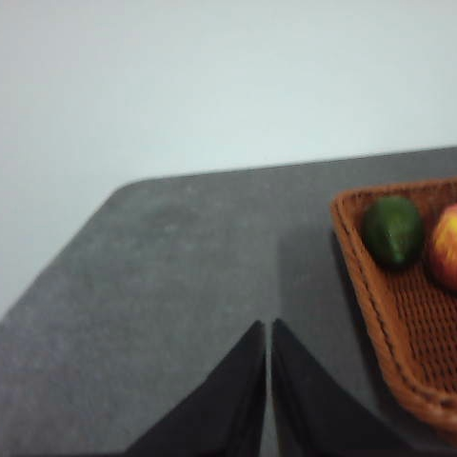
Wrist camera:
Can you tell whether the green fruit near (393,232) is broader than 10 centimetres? no
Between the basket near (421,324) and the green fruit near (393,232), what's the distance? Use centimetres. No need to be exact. 8
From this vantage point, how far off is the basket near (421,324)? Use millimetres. 338
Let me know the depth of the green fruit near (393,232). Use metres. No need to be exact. 0.38
